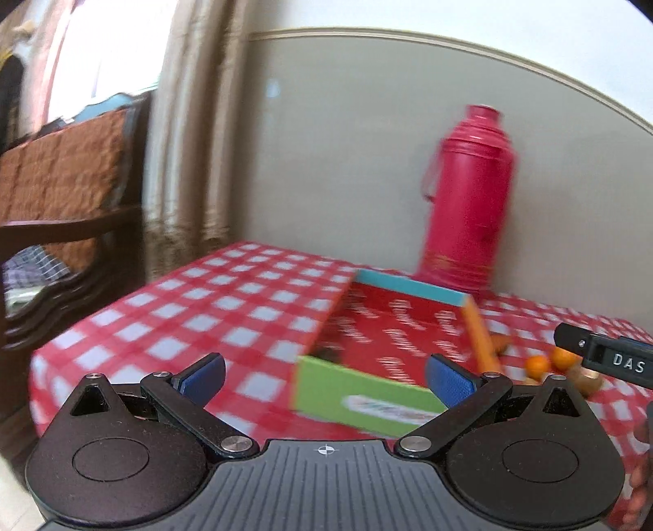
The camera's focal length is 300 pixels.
Query: What's the range from the camera to the spot at (x=531, y=280)? [centimeters] A rough figure will do.
Result: 58 cm
Query: What's the range from the camera to the spot at (x=320, y=214)? [centimeters] A rough figure will do.
Result: 67 cm
Query: What's the range from the camera to the spot at (x=287, y=381)? [centimeters] A rough figure will do.
Result: 27 cm
Query: What's the range from the camera to the spot at (x=364, y=78)? [centimeters] A rough figure will do.
Result: 55 cm
